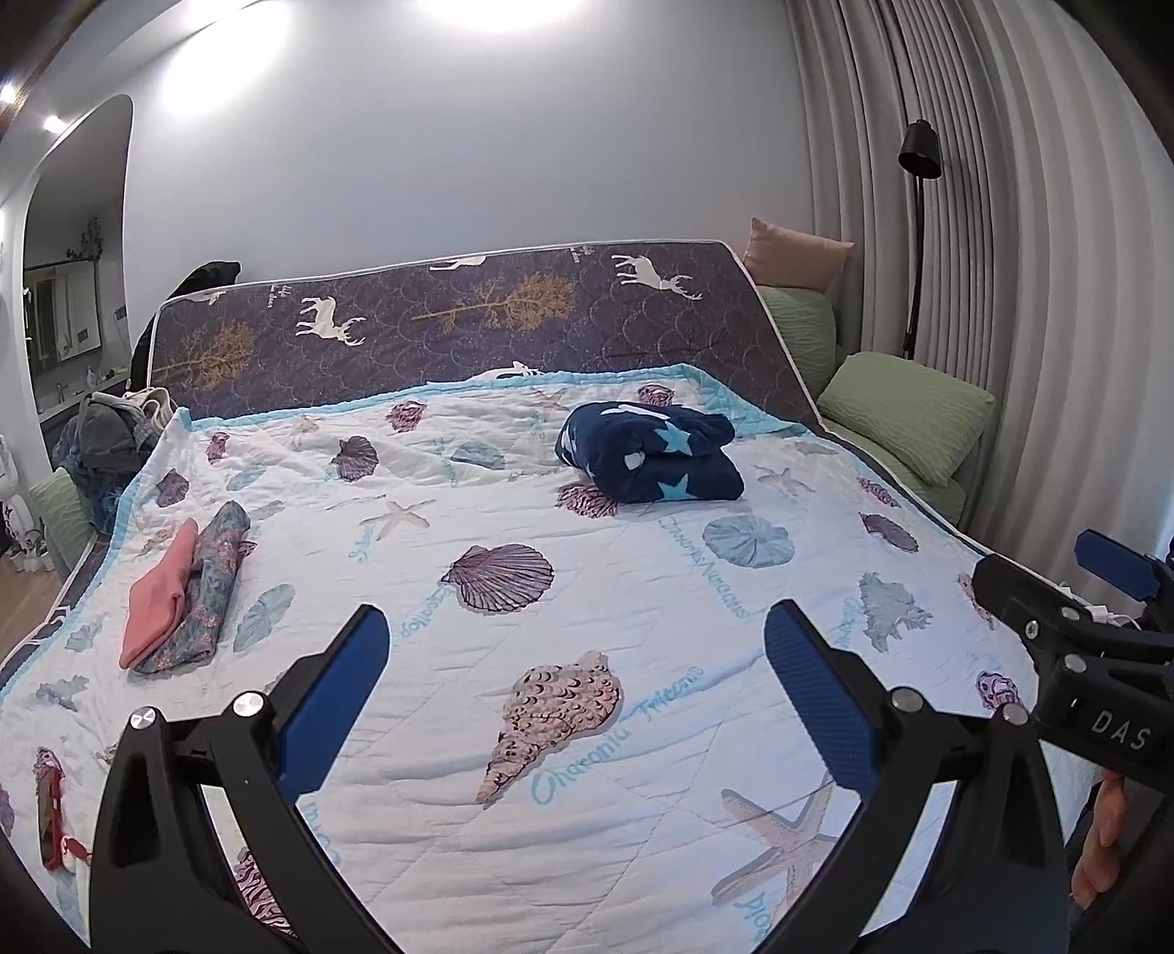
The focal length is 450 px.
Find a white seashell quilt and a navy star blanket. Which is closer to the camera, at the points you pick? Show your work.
White seashell quilt: at (580, 759), depth ≈ 25.8 cm
Navy star blanket: at (642, 452), depth ≈ 56.1 cm
Depths: 25.8 < 56.1
Answer: white seashell quilt
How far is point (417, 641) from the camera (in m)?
0.367
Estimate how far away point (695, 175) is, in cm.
129.5
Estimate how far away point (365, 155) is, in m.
1.081
